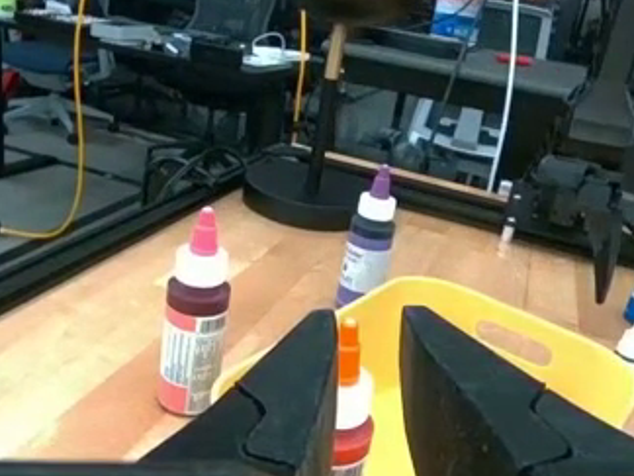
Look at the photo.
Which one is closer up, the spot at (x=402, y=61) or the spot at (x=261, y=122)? the spot at (x=402, y=61)
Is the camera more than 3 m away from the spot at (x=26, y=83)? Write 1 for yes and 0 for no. 1
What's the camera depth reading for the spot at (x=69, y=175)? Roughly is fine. around 3.2 m
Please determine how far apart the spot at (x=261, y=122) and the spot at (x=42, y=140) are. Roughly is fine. around 1.6 m
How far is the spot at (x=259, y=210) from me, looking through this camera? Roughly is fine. around 0.7 m
